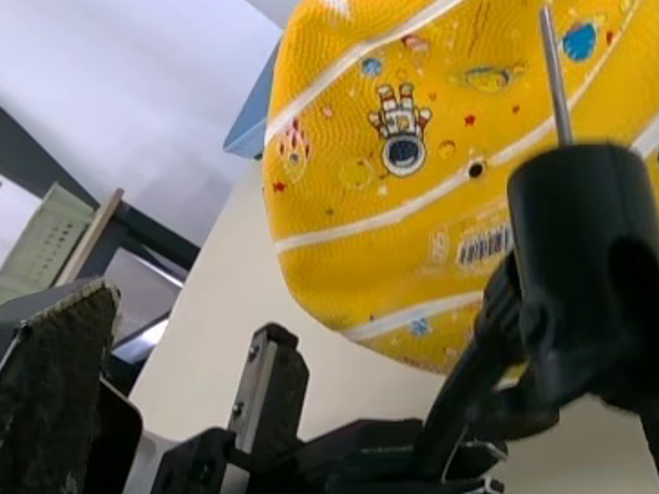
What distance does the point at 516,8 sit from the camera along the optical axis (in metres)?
0.235

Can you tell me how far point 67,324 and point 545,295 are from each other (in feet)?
0.181

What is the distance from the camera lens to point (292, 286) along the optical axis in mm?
280

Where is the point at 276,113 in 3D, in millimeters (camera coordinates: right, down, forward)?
(-22, -55, 291)

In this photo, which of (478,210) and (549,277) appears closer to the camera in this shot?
(549,277)

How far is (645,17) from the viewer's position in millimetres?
201

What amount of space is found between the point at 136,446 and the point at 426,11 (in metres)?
0.171

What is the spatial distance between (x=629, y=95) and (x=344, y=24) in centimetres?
10.9

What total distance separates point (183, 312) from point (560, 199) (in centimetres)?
72.3

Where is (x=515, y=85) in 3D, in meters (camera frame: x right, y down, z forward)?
(0.063, -0.055, 0.249)

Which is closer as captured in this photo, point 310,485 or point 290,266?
point 310,485

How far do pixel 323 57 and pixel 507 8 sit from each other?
0.074 metres

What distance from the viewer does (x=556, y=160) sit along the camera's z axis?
0.089m

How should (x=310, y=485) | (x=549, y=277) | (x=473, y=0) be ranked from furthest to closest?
(x=473, y=0), (x=310, y=485), (x=549, y=277)

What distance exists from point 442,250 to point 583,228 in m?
0.171

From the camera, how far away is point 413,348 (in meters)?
0.250

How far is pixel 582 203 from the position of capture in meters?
0.084

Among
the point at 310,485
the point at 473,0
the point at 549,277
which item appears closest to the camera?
the point at 549,277

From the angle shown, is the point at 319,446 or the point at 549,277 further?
the point at 319,446

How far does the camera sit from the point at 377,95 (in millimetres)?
274

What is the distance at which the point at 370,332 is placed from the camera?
0.257 meters

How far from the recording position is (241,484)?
0.192 meters

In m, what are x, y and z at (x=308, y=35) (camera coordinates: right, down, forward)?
(-0.008, -0.082, 0.276)
